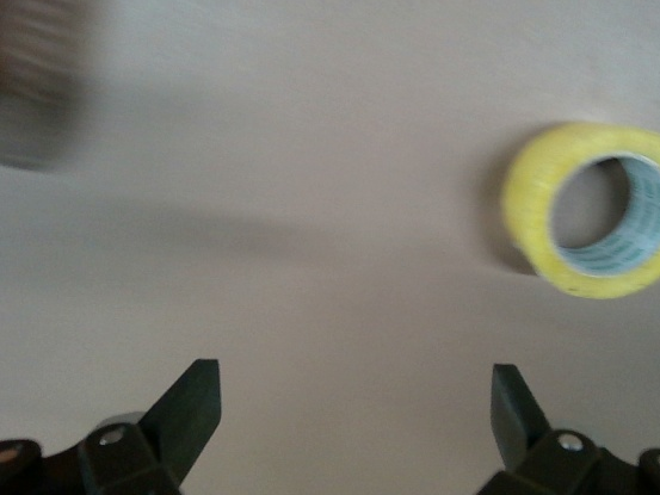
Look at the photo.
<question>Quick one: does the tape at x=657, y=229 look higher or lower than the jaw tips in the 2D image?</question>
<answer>higher</answer>
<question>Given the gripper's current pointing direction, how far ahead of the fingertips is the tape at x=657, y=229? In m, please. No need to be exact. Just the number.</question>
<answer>0.14</answer>
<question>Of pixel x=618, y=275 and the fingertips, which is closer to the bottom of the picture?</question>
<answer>the fingertips</answer>
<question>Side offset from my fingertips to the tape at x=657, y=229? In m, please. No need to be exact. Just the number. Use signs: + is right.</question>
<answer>+0.19</answer>
